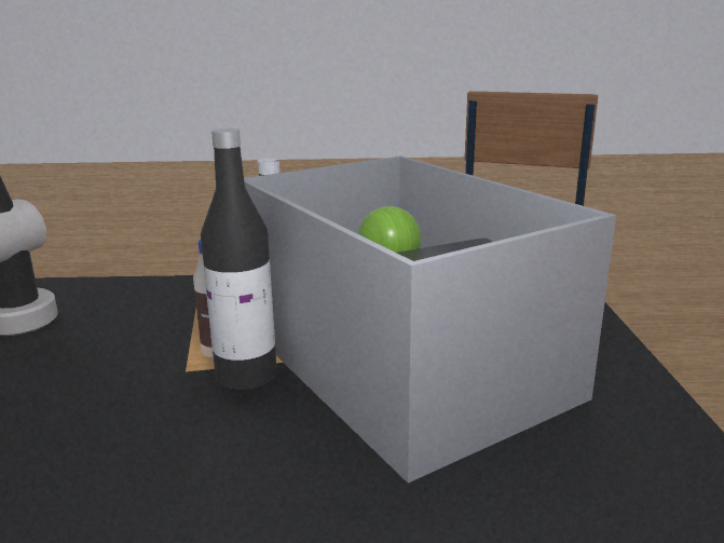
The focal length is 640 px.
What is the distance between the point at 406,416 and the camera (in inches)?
22.94

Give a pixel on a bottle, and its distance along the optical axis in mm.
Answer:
(237, 274), 708 mm

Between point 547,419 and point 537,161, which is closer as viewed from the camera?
point 547,419

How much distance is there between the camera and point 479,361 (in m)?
0.608

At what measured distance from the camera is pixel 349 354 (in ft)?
2.152

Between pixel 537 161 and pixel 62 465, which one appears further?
pixel 537 161

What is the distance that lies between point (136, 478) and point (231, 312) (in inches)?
7.86

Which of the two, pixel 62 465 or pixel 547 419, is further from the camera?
pixel 547 419

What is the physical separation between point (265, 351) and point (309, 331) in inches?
2.62

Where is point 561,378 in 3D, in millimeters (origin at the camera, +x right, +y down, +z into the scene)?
(215, 115, 689)

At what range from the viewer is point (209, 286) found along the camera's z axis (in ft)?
2.379

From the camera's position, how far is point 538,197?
72.7cm

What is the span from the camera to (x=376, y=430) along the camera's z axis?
63.9cm

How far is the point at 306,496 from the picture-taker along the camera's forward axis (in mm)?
591

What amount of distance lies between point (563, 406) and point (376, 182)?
1.356 feet

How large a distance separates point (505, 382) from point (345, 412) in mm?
174

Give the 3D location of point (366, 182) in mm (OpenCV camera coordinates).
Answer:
(6, -129, 925)

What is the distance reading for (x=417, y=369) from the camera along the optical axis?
22.27 inches
